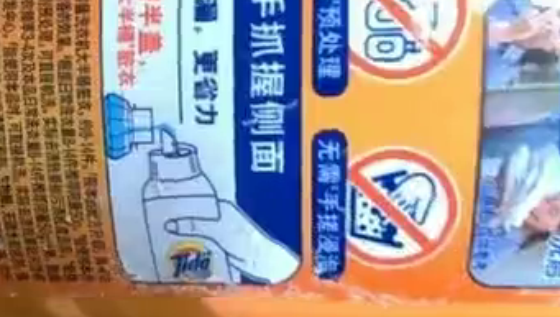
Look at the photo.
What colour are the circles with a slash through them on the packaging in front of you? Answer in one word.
Red
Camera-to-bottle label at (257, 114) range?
~0.088 metres
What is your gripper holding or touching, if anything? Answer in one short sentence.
I can't see my gripper in this photo, so I can't tell whether it is holding or touching anything.
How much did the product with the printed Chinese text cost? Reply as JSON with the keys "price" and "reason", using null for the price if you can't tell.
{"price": null, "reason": "I can't tell what it cost from the photo."}
